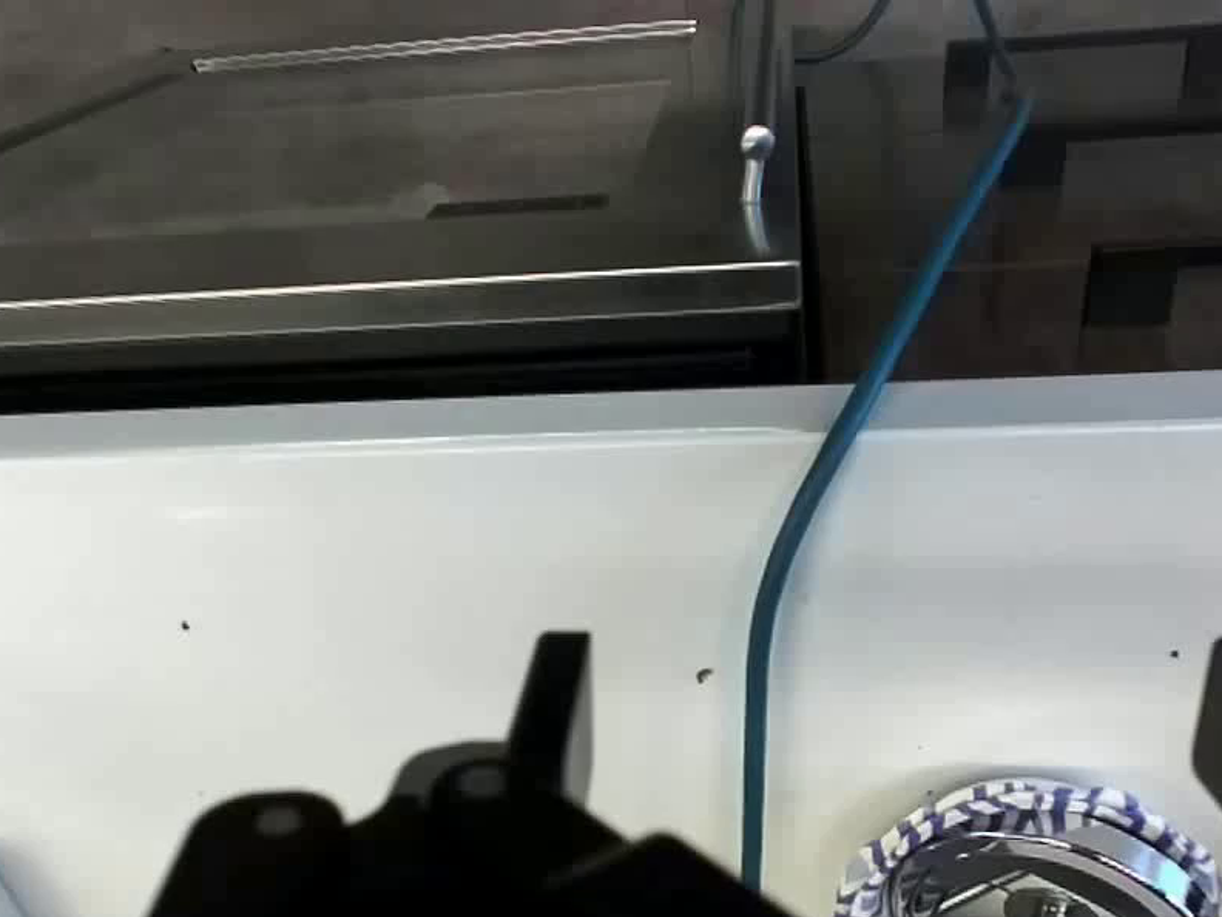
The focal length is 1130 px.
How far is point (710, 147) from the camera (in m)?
0.605
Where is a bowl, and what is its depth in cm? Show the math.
Pixel: (1026, 801)
Edges: (858, 853), (1212, 854)
Size in pixels = sqrt((1212 - 858)^2 + (854 - 853)^2) = 354 px
Actual size: about 13.2 cm
Distance = focal length * actual size / size in pixels = 1130 * 13.2 / 354 = 42.1 cm
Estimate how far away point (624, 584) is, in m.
0.425
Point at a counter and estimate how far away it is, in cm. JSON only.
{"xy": [455, 573], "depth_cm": 42.9}
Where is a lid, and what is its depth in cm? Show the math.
Pixel: (1057, 876)
Edges: (859, 852), (1212, 857)
Size in pixels = sqrt((1212 - 859)^2 + (857 - 852)^2) = 353 px
Actual size: about 13.1 cm
Distance = focal length * actual size / size in pixels = 1130 * 13.1 / 353 = 41.9 cm
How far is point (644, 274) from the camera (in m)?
0.440
